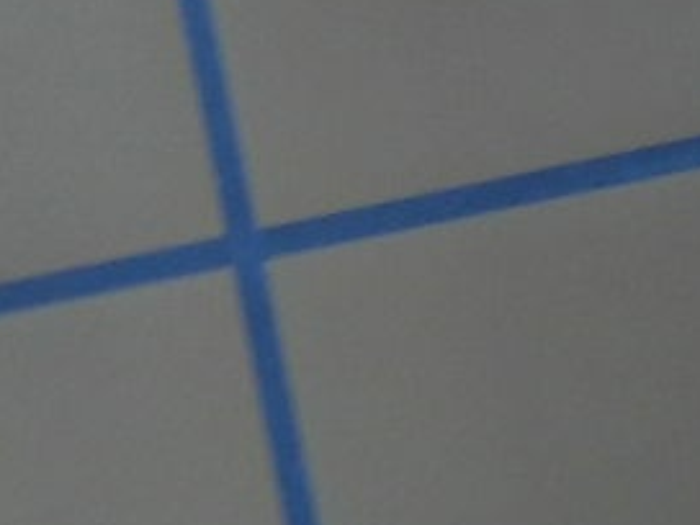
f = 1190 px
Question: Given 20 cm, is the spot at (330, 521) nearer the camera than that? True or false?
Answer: False

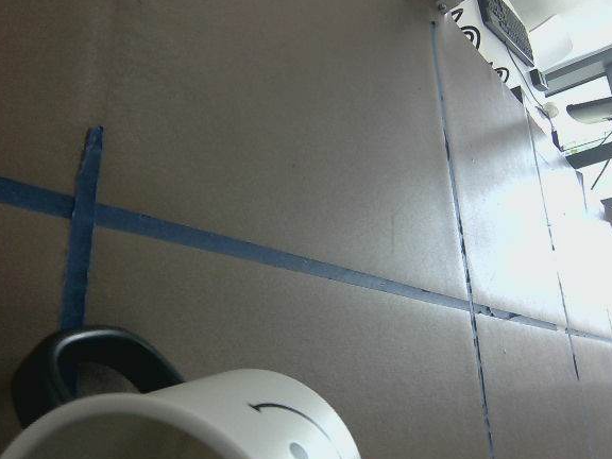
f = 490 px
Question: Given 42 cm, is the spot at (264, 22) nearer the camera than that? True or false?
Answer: True

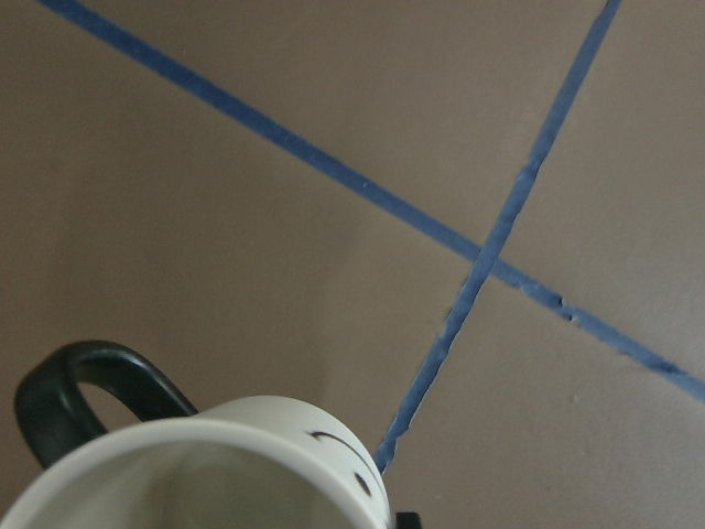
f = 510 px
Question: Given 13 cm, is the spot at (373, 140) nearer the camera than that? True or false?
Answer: False

